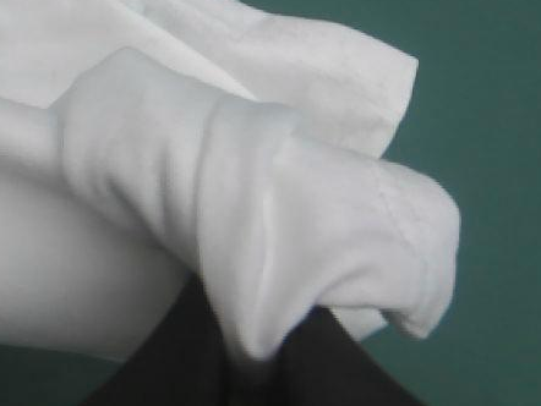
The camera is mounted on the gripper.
larger camera distance the surface at x=229, y=252 or the surface at x=351, y=78	the surface at x=351, y=78
the surface at x=185, y=169 compared to the surface at x=410, y=382, nearer	the surface at x=185, y=169
the surface at x=290, y=247 z-depth	9.3 cm
